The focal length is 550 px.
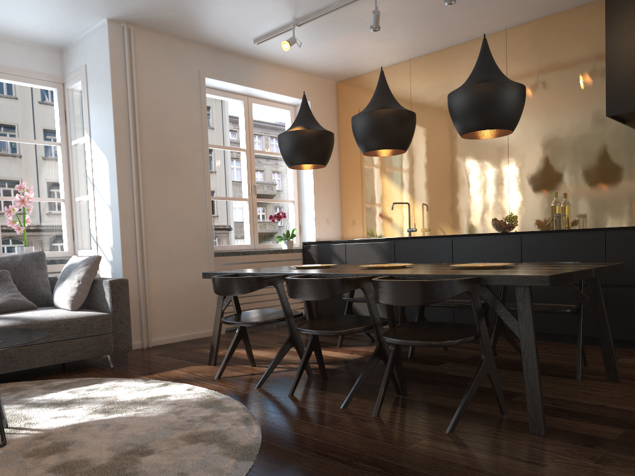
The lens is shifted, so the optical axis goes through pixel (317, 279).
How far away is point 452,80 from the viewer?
553cm

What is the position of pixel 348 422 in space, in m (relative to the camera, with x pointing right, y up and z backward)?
(0.14, -0.68, -2.59)

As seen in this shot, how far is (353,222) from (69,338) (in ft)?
12.0

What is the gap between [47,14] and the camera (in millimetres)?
4431

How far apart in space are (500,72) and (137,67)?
322cm

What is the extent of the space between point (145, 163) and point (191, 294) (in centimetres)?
125

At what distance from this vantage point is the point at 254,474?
6.67 ft

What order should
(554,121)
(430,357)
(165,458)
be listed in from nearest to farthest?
(165,458), (430,357), (554,121)

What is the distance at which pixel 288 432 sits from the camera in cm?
247

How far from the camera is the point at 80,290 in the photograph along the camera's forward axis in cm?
406

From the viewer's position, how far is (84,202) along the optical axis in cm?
2799

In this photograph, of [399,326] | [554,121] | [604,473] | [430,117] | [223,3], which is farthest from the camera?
[430,117]

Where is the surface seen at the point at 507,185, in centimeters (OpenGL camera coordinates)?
(181, 90, -521)

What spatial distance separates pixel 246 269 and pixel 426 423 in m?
2.02

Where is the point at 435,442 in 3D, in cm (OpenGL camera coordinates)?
(49, -68, -228)

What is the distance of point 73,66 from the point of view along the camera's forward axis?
5.07m

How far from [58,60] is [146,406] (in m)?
3.89

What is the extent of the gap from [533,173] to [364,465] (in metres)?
3.85

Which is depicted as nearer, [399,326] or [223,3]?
[399,326]

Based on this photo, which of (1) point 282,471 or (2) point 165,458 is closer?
(1) point 282,471

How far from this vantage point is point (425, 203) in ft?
19.2

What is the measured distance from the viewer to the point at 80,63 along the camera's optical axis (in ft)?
16.3

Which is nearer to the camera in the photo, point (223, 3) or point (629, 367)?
point (629, 367)
